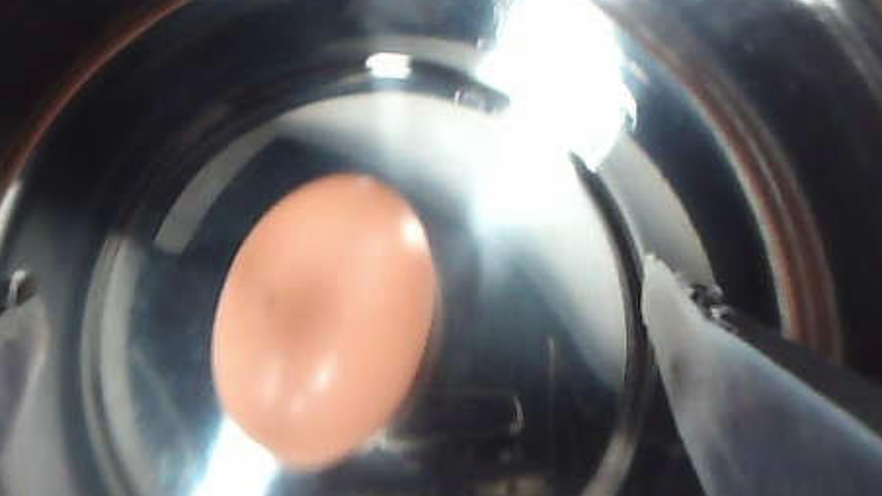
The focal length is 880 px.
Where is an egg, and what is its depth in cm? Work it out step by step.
Location: (322, 321)
Edge pixels: (273, 454), (378, 180)
Size in the image = √((378 - 273)² + (454 - 180)²) = 293 px
Real size ≈ 5.8 cm
Depth = focal length · real size / size in the image = 880 · 5.8 / 293 = 17.4 cm
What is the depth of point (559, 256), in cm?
19.6
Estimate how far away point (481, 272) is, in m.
0.195
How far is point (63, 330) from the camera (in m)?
0.208
